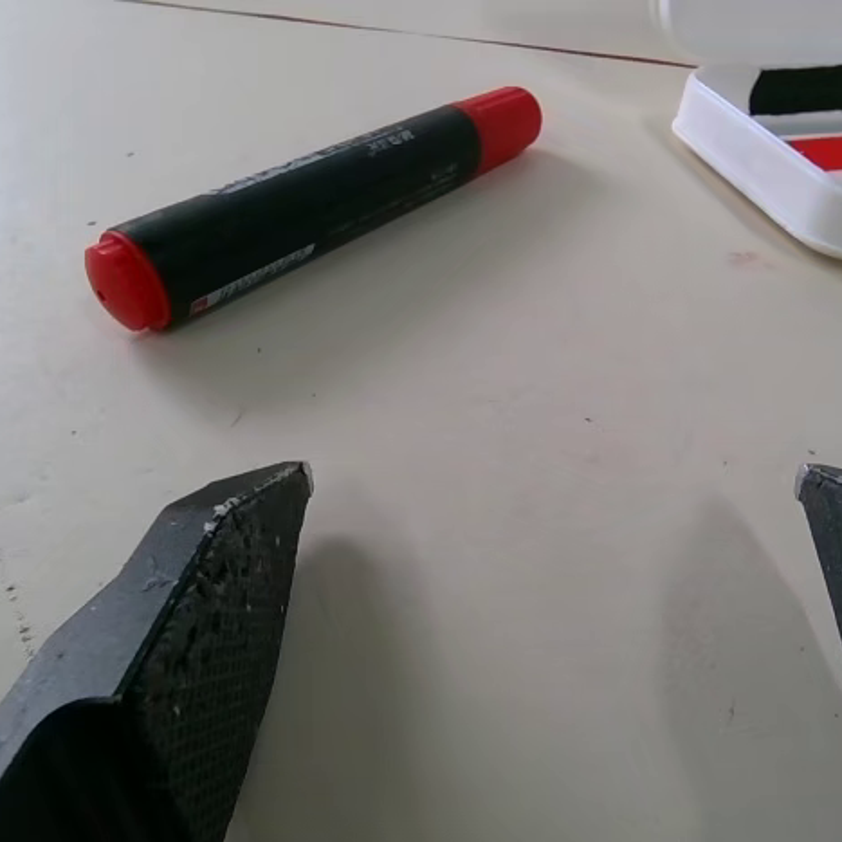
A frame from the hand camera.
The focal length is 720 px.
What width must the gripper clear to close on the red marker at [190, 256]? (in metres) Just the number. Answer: 0.018
